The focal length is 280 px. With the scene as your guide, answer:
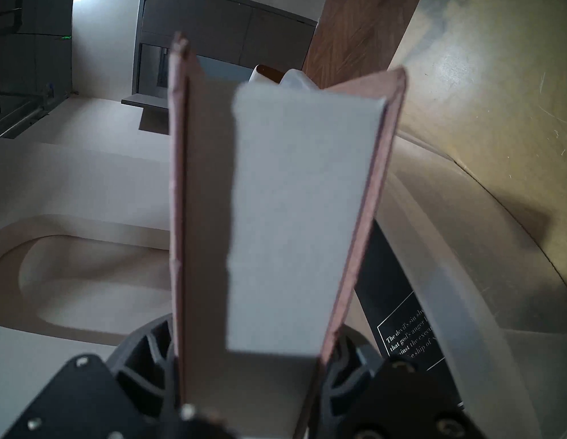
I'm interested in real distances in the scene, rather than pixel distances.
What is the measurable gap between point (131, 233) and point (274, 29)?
9.822 ft

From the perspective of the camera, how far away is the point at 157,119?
3.326 m

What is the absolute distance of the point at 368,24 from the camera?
2.048m

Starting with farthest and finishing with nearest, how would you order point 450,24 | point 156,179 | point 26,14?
point 26,14 → point 156,179 → point 450,24

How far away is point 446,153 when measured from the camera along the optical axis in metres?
0.361

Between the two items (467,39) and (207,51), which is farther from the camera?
(207,51)

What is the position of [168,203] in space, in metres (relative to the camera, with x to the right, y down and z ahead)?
(-0.809, -0.123, 1.887)

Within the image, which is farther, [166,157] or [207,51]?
[207,51]

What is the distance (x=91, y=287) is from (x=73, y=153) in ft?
4.136

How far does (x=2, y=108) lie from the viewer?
289.0 cm

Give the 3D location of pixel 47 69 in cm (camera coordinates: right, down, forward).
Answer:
(-443.0, -294.4, 424.0)

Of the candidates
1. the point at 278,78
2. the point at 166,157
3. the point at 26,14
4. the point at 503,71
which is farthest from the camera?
the point at 26,14

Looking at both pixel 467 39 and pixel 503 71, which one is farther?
pixel 467 39

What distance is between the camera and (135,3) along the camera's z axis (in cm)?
281.9

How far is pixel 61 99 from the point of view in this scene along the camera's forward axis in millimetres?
3026

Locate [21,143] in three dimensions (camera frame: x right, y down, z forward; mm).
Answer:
(-2180, -671, 1871)

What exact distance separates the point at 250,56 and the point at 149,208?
258.5 centimetres

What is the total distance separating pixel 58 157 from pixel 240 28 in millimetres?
2553

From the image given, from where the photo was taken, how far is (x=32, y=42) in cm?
385.5

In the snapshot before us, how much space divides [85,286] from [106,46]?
129.91 inches

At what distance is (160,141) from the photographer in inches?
116.54

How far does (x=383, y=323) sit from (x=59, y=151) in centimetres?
259.9

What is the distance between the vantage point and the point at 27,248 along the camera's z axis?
4.585 ft
